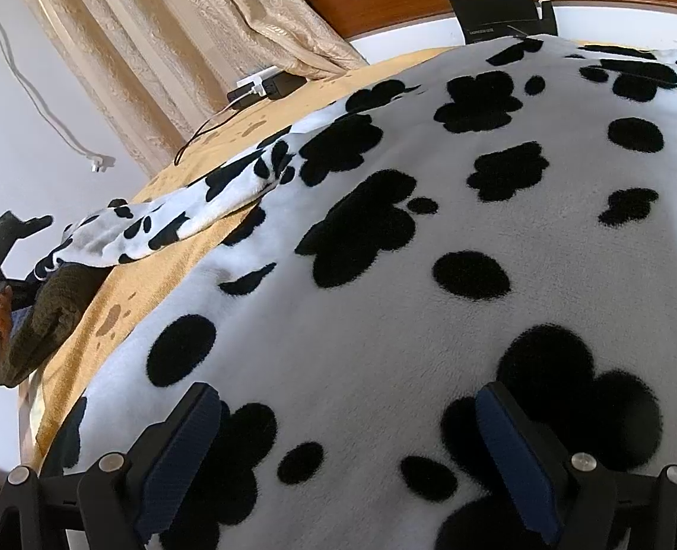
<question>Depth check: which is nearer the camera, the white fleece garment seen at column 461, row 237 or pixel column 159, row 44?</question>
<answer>the white fleece garment seen at column 461, row 237</answer>
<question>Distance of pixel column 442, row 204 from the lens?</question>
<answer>around 17.4 cm</answer>
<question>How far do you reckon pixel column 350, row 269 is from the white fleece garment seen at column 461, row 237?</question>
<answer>around 5.3 cm</answer>
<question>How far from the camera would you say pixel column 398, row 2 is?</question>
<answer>around 39.4 cm</answer>
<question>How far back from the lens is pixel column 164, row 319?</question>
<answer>around 18.9 cm</answer>
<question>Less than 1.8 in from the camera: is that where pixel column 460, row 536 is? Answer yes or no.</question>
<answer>no</answer>
